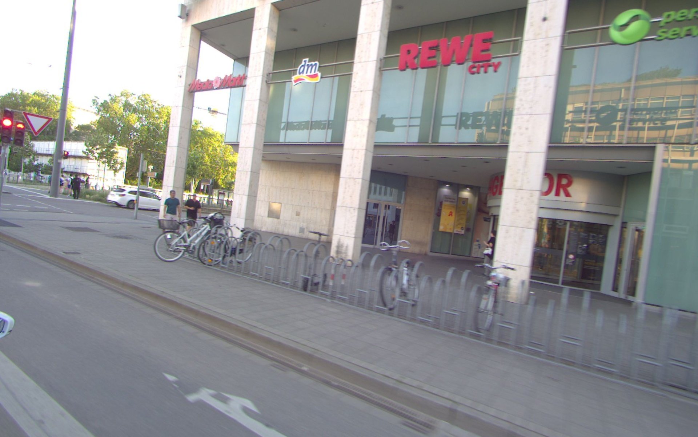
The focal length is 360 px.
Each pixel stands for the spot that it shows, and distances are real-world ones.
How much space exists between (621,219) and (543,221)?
10.6ft

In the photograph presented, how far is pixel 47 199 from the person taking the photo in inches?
937

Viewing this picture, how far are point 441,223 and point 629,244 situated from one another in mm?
9421

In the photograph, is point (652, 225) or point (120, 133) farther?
point (120, 133)

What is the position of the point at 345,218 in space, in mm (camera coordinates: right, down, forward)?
(-151, -295, 11641)

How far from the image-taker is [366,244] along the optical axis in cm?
2309

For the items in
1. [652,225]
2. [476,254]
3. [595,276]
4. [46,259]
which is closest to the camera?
[46,259]

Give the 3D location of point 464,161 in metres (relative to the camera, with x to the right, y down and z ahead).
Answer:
(4.47, -2.52, 14.14)

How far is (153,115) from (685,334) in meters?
91.1

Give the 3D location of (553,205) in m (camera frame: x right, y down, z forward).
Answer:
(7.52, -0.79, 13.27)

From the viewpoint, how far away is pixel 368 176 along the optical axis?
38.5 ft

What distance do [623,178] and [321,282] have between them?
1166 centimetres

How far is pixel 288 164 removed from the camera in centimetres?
2104

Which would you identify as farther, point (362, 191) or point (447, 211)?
point (447, 211)

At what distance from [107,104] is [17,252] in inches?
3538

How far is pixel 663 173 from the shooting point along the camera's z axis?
399 inches

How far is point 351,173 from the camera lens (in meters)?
11.6

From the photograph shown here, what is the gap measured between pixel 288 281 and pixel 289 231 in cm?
1267

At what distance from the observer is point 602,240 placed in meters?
13.1

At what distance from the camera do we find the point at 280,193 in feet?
69.7

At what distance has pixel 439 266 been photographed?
15.1 metres

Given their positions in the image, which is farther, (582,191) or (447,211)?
(447,211)

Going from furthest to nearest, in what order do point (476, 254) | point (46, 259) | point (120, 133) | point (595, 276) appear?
point (120, 133)
point (476, 254)
point (595, 276)
point (46, 259)
